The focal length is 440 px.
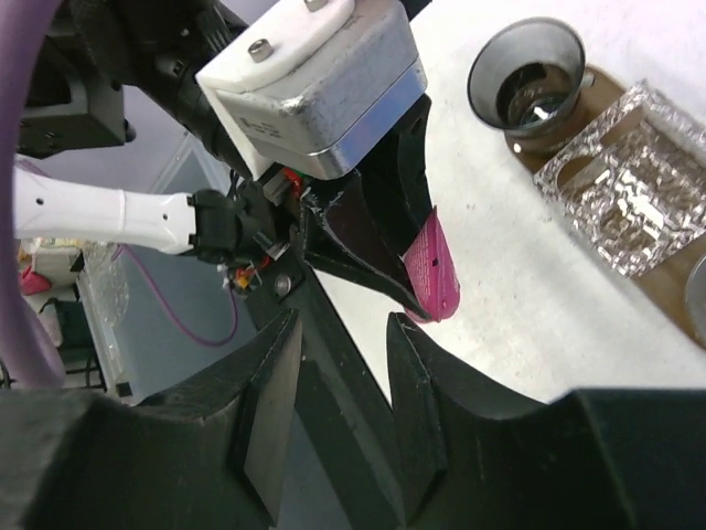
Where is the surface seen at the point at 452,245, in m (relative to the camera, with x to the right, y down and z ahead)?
(0.113, -0.020, 0.480)

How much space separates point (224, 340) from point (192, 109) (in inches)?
21.81

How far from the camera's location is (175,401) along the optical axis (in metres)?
0.069

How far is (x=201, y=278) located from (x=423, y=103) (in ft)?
2.125

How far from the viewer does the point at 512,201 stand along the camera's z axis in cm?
44.5

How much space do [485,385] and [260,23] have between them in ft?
0.323

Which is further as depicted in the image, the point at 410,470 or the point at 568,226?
the point at 568,226

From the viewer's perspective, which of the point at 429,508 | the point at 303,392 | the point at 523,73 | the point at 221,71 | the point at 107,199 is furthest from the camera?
the point at 303,392

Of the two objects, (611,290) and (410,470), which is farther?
(611,290)

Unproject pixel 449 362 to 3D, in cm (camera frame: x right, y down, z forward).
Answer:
(2.2, 2.2, 9.5)

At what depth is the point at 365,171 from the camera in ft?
0.629

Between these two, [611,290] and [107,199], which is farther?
[107,199]

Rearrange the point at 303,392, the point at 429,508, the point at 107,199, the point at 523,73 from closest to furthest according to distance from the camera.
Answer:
the point at 429,508 → the point at 523,73 → the point at 107,199 → the point at 303,392

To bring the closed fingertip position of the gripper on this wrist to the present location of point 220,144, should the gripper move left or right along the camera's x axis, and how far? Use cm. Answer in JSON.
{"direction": "left", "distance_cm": 5.7}

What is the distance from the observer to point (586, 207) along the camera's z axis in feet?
1.020

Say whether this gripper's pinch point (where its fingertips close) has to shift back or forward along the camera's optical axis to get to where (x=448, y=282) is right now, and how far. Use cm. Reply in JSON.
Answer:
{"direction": "forward", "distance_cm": 3.9}

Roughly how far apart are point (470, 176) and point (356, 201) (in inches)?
13.26

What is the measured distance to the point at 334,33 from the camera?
0.320 ft

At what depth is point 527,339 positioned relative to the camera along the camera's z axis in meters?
0.429

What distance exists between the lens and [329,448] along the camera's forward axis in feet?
1.839

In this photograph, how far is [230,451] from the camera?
6.1 cm

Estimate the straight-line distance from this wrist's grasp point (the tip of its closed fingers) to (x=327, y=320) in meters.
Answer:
0.431

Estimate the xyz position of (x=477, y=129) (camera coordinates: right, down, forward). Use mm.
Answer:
(138, -145, 471)

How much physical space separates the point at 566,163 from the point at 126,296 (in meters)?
0.846

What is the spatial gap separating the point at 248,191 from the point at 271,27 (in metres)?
0.542

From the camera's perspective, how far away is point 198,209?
1.741 ft

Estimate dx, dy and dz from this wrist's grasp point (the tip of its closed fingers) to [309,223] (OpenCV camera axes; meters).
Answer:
(-0.014, -0.035, 0.033)
